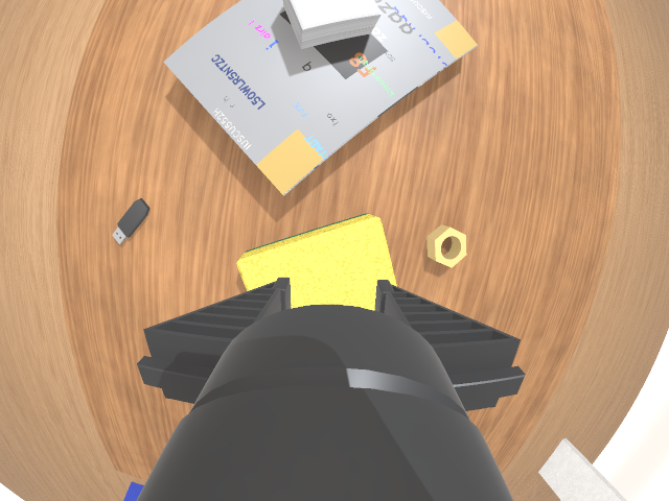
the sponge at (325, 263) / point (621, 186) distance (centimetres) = 210.5
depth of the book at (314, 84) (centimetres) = 18.7
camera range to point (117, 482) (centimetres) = 118.1
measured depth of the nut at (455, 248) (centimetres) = 25.2
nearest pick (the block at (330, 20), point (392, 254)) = block at (330, 20)
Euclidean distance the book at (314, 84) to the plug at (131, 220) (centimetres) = 18.8
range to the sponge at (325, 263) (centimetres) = 21.3
